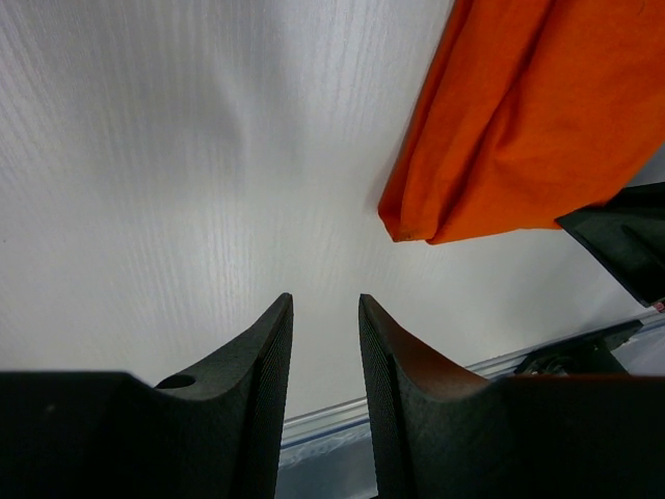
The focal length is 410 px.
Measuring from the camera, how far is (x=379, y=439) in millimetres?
90

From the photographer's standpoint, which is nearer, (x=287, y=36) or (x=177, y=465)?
(x=177, y=465)

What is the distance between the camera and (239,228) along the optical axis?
0.201 meters

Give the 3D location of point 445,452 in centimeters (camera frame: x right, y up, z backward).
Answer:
(1.4, -2.6, -5.2)

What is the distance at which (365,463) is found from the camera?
24.35 inches

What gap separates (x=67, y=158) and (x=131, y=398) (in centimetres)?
14.7

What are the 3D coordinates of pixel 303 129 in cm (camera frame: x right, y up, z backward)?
(-1.3, 5.2, -17.3)

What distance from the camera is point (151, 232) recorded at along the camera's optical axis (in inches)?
7.28

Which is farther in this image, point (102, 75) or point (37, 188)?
point (37, 188)

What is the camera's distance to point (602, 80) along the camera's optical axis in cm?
18.5

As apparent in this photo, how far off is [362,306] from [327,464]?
1.615 ft

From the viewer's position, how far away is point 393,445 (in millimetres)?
72

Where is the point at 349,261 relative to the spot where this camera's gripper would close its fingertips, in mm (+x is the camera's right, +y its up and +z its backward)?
(13, 12, -102)

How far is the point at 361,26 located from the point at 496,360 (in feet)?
1.445

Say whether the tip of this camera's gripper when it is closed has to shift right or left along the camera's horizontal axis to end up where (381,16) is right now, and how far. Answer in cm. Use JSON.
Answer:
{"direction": "right", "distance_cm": 2.1}

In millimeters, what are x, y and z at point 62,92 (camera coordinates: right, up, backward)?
(-89, 52, -132)

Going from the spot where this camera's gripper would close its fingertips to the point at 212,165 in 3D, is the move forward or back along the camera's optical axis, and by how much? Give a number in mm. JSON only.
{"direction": "forward", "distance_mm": 22}

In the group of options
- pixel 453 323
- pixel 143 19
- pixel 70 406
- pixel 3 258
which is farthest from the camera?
pixel 453 323

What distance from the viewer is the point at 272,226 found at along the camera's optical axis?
0.682ft

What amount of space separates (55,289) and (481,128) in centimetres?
21.6

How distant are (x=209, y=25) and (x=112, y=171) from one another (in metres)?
0.067

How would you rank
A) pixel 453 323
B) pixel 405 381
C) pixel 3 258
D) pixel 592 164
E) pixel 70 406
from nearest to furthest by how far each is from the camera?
pixel 70 406 < pixel 405 381 < pixel 3 258 < pixel 592 164 < pixel 453 323

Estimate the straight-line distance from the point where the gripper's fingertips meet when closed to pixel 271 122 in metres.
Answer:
0.076

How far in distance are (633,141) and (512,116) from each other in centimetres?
7.9

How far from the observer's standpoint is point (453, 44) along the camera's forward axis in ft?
0.545

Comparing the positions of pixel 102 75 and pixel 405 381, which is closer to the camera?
pixel 405 381

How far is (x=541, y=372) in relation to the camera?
534mm
